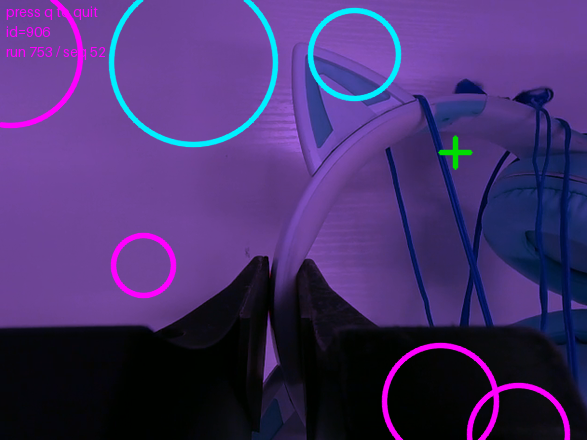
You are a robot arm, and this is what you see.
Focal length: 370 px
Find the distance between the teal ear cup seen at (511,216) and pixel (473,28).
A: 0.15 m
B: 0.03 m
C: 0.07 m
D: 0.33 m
A: 0.15 m
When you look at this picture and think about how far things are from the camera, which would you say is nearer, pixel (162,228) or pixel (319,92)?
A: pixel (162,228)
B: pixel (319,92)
B: pixel (319,92)
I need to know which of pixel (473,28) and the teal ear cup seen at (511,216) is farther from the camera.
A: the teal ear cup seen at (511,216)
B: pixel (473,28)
B: pixel (473,28)
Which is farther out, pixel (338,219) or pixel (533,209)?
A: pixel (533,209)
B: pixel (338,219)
B: pixel (338,219)
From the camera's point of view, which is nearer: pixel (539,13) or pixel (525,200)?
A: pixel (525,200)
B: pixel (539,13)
A: pixel (525,200)
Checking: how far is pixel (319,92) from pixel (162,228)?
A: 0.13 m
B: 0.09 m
A: 0.13 m
